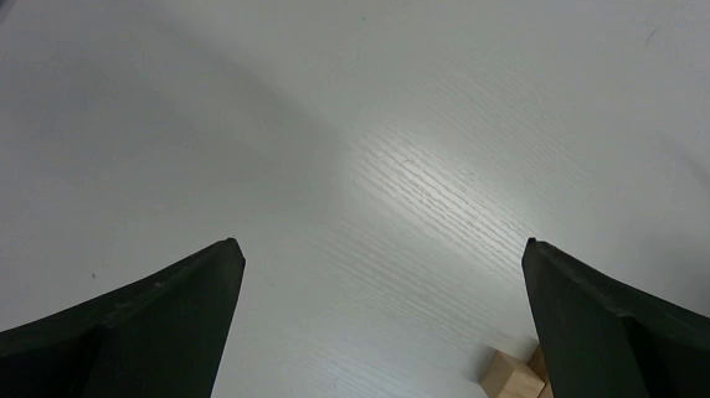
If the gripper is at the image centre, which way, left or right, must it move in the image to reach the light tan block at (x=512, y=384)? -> right
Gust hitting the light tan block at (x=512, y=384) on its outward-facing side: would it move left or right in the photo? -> left
